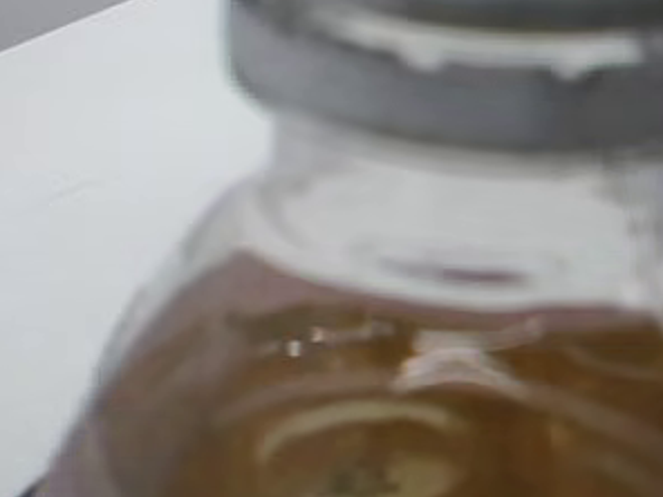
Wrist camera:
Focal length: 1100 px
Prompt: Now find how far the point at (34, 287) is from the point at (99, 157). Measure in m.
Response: 0.102 m

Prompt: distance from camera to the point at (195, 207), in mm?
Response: 451 mm

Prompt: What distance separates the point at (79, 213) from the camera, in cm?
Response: 44.9 cm

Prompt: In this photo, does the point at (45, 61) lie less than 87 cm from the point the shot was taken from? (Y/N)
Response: Y

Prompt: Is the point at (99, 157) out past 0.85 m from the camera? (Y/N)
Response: N

